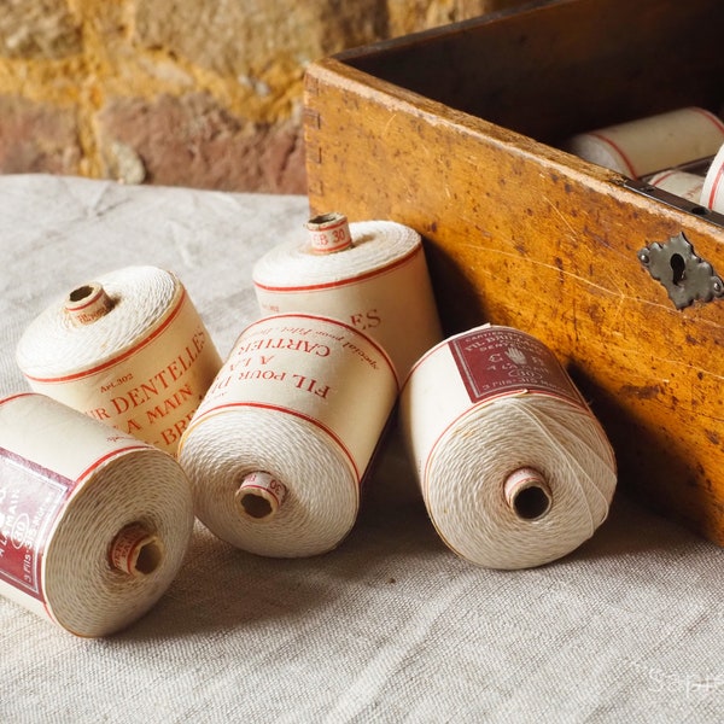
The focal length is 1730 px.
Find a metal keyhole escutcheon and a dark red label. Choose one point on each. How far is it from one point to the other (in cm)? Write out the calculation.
Metal keyhole escutcheon: at (681, 272), depth ≈ 47.7 cm
Dark red label: at (509, 365), depth ≈ 49.8 cm
Difference in the image plane ≈ 5.2 cm
Depth difference = 49.8 - 47.7 = 2.1 cm
Straight-line distance = sqrt(difference in the image plane^2 + depth difference^2) = sqrt(5.2^2 + 2.1^2) = 5.6 cm
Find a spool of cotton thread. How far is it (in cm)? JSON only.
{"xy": [504, 449], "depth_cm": 48.4}
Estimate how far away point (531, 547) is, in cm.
49.9
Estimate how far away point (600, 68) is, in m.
0.647
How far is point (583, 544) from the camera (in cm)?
51.4
